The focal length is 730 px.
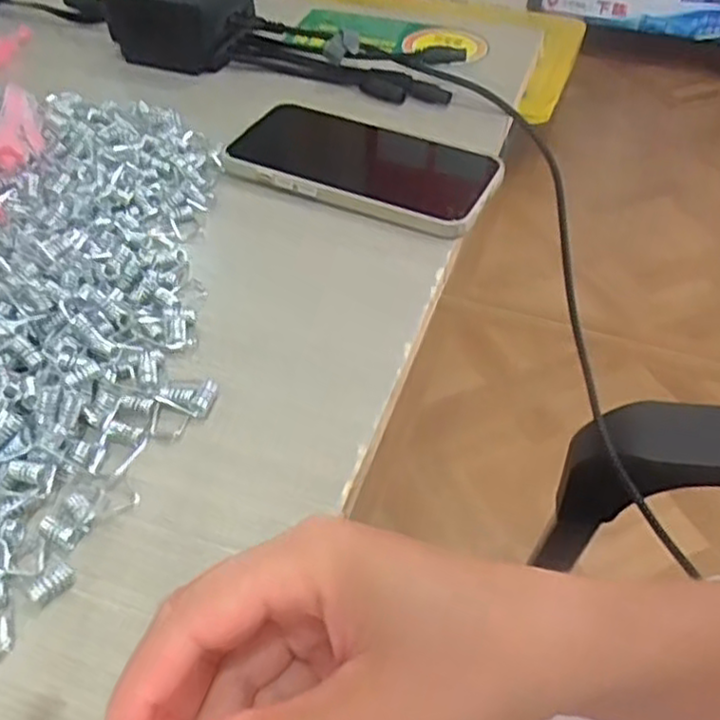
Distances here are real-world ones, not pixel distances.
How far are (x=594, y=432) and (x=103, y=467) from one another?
0.979ft

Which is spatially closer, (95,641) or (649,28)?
(95,641)

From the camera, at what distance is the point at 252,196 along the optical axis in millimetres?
397

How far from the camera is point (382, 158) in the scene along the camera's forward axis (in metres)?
0.434

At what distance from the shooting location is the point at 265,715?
17.5cm

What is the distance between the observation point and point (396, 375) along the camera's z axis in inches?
12.10

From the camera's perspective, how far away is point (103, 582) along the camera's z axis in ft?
0.796

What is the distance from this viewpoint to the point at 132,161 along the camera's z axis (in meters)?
0.404

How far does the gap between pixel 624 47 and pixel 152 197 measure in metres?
2.070

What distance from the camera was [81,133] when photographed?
1.411ft

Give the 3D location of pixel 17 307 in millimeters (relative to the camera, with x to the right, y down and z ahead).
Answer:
(-142, -22, 303)

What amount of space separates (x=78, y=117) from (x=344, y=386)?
0.885ft

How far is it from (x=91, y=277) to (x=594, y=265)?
4.341 ft

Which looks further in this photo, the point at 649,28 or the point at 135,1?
the point at 649,28

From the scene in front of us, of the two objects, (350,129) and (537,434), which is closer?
(350,129)

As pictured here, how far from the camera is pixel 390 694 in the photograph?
0.172 meters

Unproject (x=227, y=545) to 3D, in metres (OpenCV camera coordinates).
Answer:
(-0.046, 0.064, 0.252)

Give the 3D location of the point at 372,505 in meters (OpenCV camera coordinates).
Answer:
(0.018, 0.206, 1.036)

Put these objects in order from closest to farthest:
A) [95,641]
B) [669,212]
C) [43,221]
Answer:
1. [95,641]
2. [43,221]
3. [669,212]

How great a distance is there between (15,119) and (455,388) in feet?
3.044

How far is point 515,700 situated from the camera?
0.593 feet

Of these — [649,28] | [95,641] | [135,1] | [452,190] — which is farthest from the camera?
[649,28]

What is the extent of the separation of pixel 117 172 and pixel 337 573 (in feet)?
0.932
